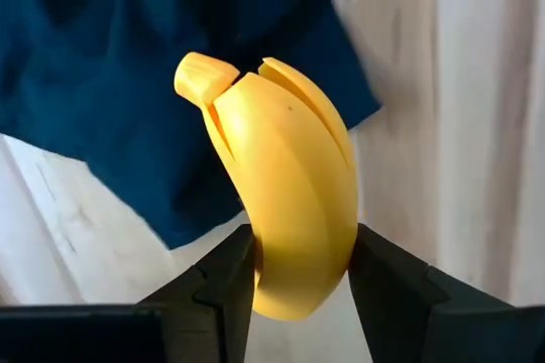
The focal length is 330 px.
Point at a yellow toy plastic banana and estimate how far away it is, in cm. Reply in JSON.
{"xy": [270, 116], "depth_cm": 7.8}
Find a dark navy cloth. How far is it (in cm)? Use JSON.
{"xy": [65, 64], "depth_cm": 16.5}
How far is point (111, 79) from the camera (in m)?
0.146
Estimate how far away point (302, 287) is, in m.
0.097
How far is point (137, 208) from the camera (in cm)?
17.3
